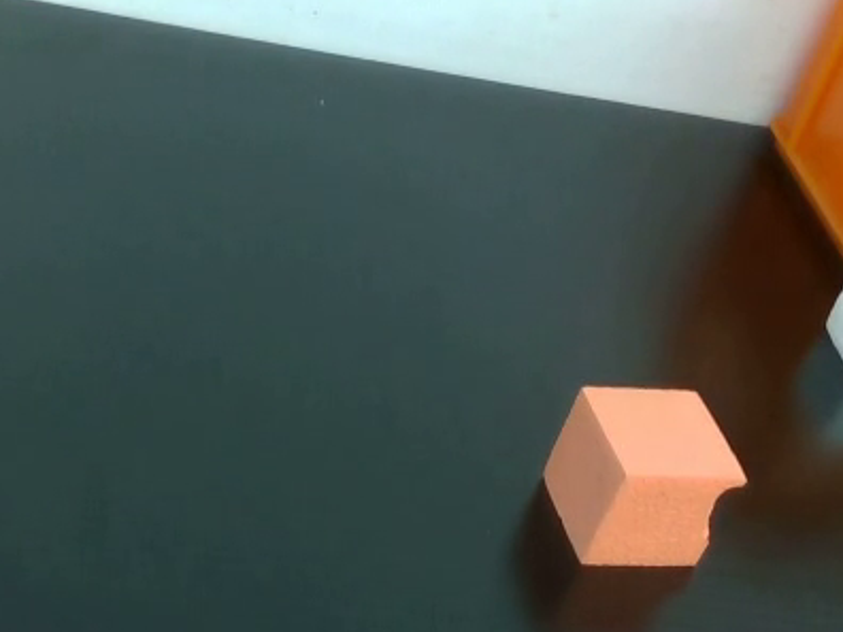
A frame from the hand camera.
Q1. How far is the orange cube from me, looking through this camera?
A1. approximately 14.4 inches

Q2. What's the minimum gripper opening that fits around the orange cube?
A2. approximately 2.4 inches

